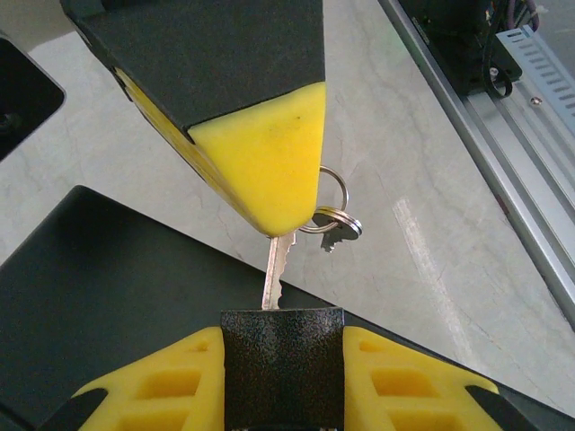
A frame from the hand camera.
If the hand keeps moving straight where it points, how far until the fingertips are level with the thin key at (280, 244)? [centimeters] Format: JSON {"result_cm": 1.8}
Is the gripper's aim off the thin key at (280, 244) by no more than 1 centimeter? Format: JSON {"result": false}
